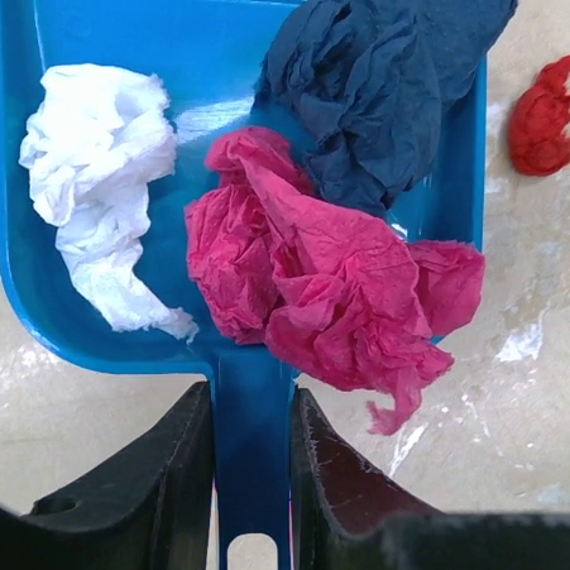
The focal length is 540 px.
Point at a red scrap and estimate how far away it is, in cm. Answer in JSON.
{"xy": [539, 142], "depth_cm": 22.7}
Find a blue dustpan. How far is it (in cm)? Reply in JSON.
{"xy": [192, 41], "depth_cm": 13.8}
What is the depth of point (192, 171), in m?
0.141
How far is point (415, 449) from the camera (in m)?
0.236
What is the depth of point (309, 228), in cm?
10.5
